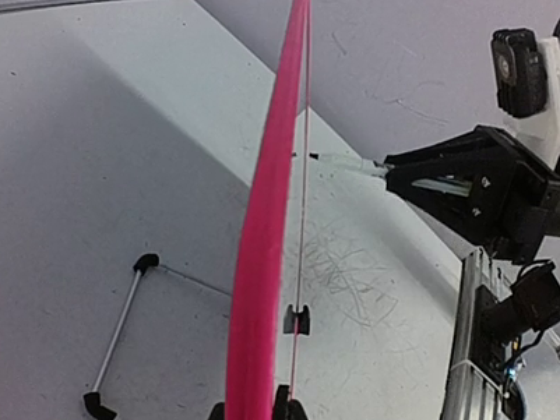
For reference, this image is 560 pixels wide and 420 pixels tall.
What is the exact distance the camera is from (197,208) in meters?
0.483

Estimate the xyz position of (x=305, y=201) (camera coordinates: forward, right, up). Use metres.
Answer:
(0.617, 0.033, 0.011)

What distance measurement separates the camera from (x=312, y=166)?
2.248ft

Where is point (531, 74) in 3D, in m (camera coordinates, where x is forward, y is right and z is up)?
(0.256, 0.155, 0.080)

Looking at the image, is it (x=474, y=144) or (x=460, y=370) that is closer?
(x=474, y=144)

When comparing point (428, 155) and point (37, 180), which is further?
point (37, 180)

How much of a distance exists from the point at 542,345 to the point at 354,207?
0.511 metres

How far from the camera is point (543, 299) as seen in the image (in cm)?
59.6

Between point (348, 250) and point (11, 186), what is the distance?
1.342ft

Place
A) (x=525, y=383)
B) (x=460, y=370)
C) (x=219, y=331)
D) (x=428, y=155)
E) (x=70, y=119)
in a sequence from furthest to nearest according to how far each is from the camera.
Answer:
(x=525, y=383) → (x=460, y=370) → (x=70, y=119) → (x=219, y=331) → (x=428, y=155)

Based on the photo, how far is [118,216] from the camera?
0.410 meters

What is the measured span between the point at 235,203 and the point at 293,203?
0.096 metres

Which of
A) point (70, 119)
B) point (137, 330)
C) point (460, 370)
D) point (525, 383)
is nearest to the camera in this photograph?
point (137, 330)

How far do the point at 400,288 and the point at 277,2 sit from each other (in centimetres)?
53.2

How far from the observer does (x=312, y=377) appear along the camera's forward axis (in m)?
0.433

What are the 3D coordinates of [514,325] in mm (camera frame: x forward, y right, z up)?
(644, 352, -178)

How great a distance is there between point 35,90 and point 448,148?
397 mm

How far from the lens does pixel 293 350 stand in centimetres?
43.9

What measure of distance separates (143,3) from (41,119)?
1.211ft

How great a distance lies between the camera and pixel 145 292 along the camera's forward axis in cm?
38.2

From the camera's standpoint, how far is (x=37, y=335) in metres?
0.296

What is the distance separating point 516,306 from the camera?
0.638m

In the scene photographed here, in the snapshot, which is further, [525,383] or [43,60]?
[525,383]
